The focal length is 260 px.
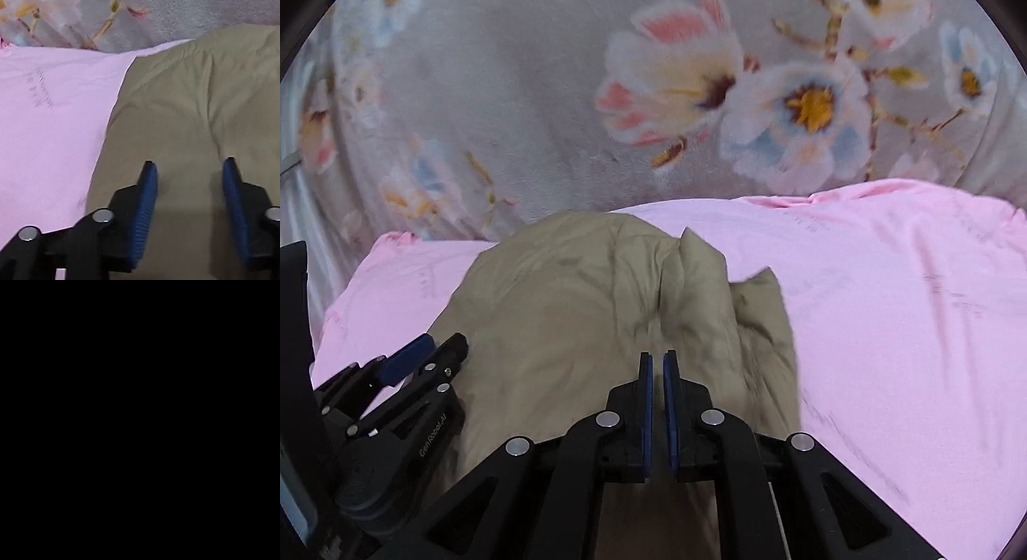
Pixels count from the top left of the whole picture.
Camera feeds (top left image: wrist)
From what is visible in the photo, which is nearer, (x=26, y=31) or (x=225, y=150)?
(x=225, y=150)

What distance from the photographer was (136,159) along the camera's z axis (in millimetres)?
137

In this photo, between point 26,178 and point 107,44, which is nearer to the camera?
point 26,178

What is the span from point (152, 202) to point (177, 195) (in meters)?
0.01

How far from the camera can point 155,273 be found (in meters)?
0.10

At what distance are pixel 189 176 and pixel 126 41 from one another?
33.7 centimetres

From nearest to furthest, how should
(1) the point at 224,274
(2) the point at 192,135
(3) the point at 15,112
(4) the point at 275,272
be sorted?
(4) the point at 275,272
(1) the point at 224,274
(2) the point at 192,135
(3) the point at 15,112

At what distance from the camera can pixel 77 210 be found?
0.22m

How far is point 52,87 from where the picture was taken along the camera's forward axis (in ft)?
1.14

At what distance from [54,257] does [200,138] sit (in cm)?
9.4

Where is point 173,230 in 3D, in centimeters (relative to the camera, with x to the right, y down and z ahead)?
(1.4, 4.1, 10.9)

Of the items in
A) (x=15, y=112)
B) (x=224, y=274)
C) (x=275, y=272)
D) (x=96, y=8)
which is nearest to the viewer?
(x=275, y=272)

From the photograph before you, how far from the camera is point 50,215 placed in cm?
22.2

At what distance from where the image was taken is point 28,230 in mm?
79

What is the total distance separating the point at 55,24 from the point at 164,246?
1.396ft

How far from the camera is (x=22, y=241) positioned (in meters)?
0.07

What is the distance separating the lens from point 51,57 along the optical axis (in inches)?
15.75

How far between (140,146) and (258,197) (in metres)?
0.07

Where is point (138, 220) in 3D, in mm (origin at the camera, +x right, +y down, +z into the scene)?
(-1, 28, 87)

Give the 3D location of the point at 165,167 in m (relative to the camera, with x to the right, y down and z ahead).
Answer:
(0.013, 0.014, 0.128)

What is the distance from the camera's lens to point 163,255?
10.3cm

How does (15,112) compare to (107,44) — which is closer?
(15,112)

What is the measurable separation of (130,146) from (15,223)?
0.16 m
